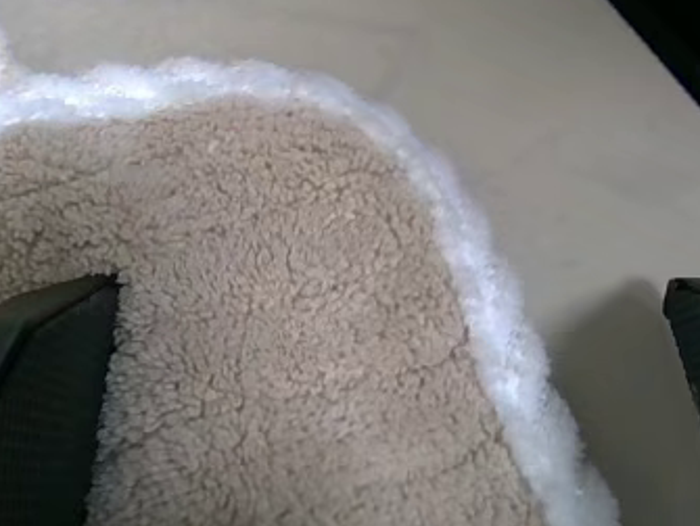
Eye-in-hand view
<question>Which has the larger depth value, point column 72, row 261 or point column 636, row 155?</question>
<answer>The more distant is point column 636, row 155.</answer>
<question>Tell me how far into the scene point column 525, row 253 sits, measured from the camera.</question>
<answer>Roughly 0.107 m.</answer>
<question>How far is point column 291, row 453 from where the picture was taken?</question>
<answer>It's about 0.091 m away.</answer>
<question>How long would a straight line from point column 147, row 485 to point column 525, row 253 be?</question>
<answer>I'd say 0.054 m.</answer>
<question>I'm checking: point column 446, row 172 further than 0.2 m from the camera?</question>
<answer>no</answer>
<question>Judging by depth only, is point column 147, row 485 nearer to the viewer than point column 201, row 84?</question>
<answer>yes</answer>
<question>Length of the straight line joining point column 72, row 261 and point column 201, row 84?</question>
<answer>I'd say 0.031 m.</answer>
